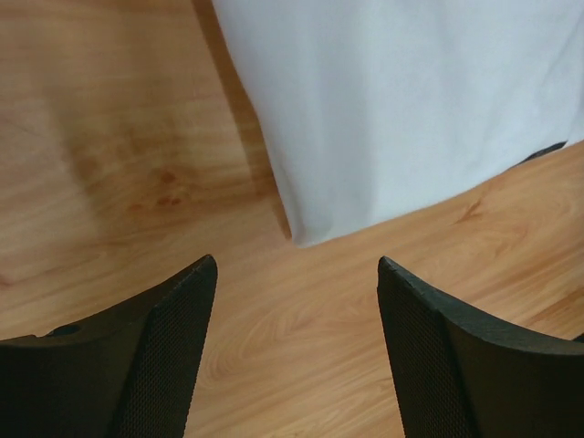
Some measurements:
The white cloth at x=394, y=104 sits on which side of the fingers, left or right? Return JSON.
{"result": "right"}
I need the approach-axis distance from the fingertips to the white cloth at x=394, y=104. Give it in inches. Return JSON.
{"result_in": 1.9}
